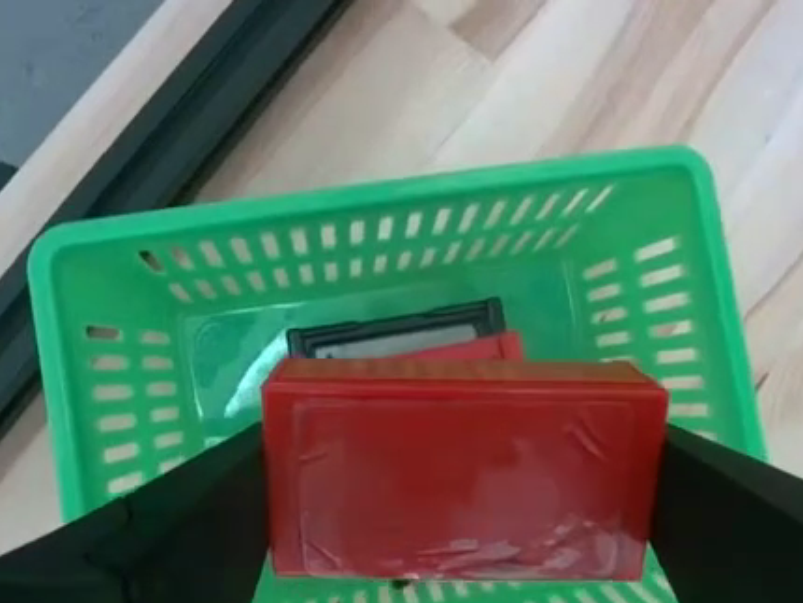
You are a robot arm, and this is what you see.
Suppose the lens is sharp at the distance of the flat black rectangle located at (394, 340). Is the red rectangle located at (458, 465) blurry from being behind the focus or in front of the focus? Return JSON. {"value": "in front of the focus"}
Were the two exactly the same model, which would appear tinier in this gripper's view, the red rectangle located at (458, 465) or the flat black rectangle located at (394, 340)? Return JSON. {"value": "the flat black rectangle"}
